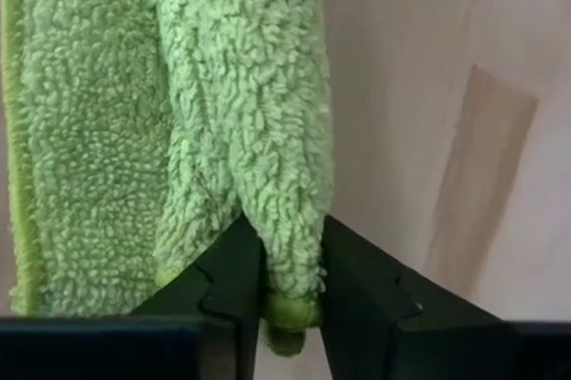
In gripper coordinates, the offset from the fingertips to the green cloth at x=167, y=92 is 3 centimeters left, 3 centimeters up and 2 centimeters forward.
